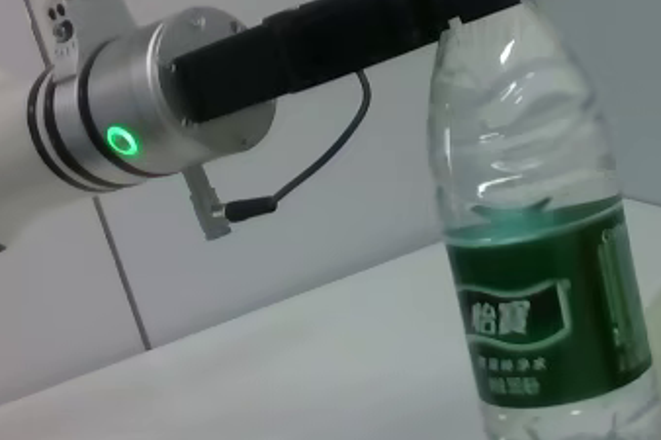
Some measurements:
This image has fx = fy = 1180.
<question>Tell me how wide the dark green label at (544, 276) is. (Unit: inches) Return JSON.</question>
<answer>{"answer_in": 2.2}</answer>
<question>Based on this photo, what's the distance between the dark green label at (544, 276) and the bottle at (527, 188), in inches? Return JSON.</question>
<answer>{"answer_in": 1.1}</answer>
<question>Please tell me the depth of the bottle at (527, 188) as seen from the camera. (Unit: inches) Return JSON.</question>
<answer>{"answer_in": 14.1}</answer>
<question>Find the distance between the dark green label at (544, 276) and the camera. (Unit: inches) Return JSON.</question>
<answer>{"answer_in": 14.2}</answer>
